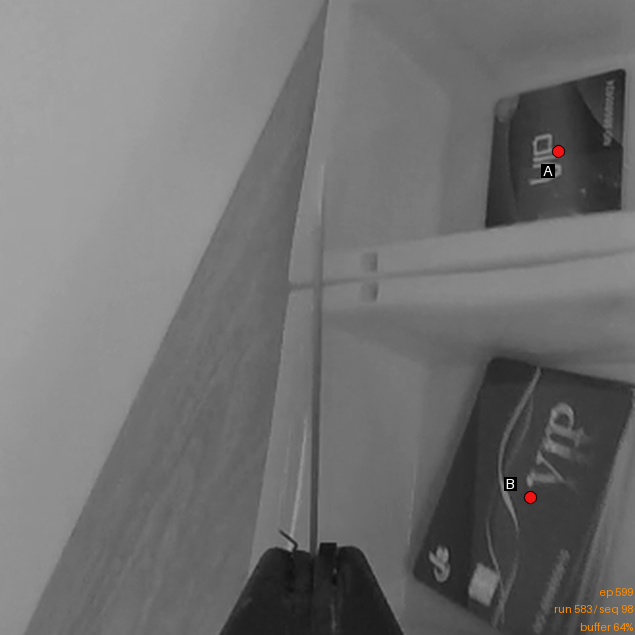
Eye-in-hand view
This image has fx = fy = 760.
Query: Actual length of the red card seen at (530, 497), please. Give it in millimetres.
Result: 86 millimetres.
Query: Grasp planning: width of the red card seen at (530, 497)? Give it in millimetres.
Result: 57 millimetres.
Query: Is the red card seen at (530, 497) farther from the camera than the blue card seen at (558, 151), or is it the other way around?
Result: The blue card.
